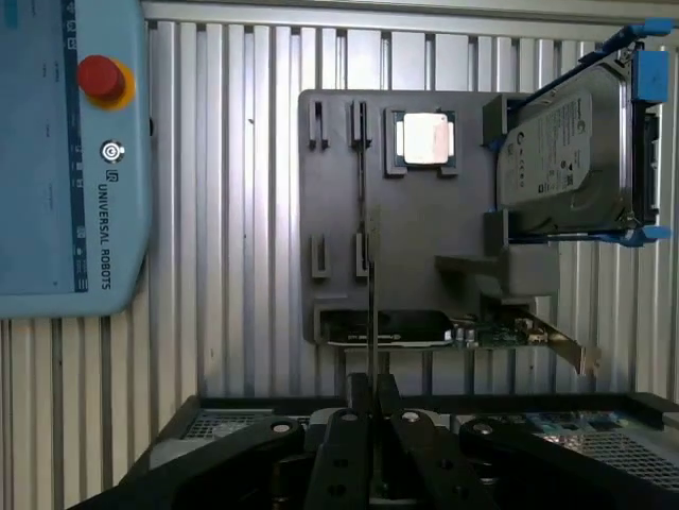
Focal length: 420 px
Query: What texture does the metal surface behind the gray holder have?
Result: It has long parallel ridges and grooves.
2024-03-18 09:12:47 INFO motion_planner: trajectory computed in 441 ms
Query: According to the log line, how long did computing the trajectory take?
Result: Computing the trajectory took 441 ms.
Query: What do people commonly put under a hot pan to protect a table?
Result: A trivet
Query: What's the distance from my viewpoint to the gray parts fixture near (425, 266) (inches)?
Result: 14.3
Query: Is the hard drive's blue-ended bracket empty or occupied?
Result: It is occupied, with a drive sitting in it.
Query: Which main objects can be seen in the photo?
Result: A robot control tablet, a processor, a hard drive, a circuit card, a gray holder and a gripper
